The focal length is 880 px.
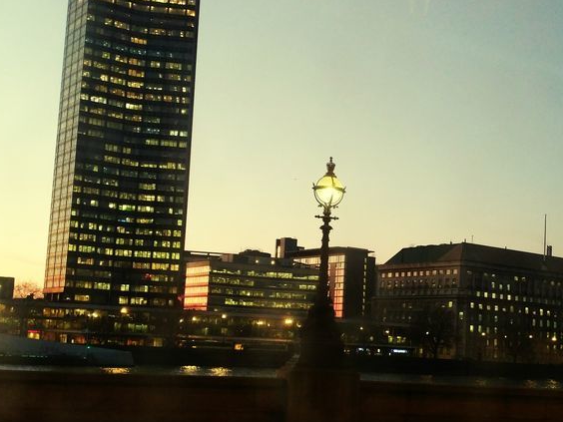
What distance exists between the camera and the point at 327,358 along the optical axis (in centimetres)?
1727

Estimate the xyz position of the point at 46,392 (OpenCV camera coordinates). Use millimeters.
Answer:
(-4210, 3276, 15897)

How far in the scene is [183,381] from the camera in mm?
16581

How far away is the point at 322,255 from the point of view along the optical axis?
64.9ft

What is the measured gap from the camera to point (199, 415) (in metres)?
16.7

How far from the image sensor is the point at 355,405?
57.4ft

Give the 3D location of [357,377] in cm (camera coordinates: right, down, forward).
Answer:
(154, 336, 1740)

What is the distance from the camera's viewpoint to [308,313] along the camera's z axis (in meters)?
18.3

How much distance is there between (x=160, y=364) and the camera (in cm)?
6341

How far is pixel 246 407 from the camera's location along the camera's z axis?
17.0m

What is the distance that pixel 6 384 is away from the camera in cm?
1576
